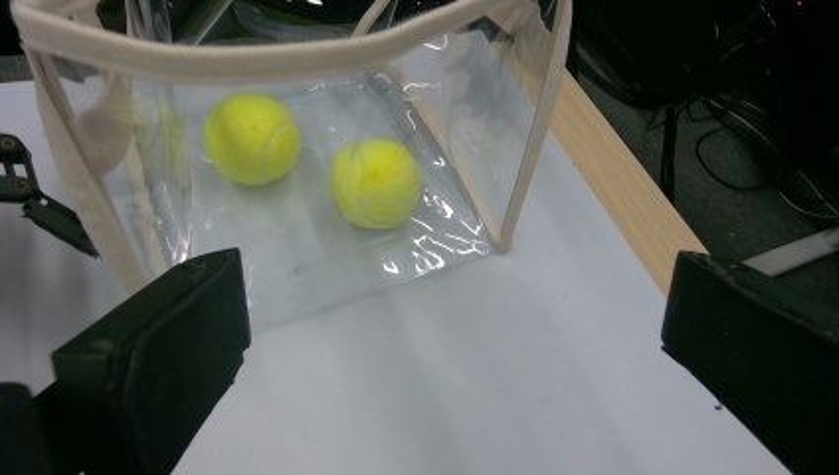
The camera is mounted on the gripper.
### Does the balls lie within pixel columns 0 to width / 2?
Yes.

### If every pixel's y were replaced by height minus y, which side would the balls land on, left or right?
Left.

